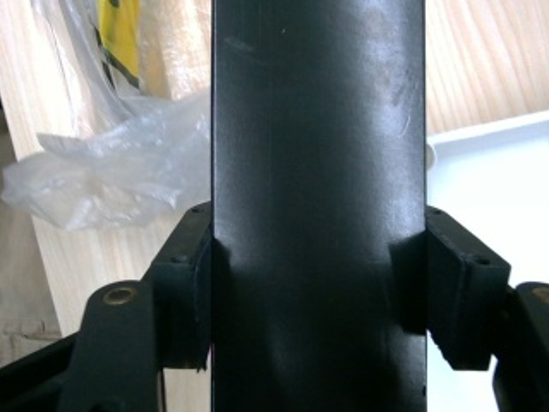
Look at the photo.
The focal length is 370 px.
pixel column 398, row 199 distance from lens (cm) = 8.7
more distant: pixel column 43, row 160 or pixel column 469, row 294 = pixel column 43, row 160
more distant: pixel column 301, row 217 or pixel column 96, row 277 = pixel column 96, row 277
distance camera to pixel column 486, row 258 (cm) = 7.2
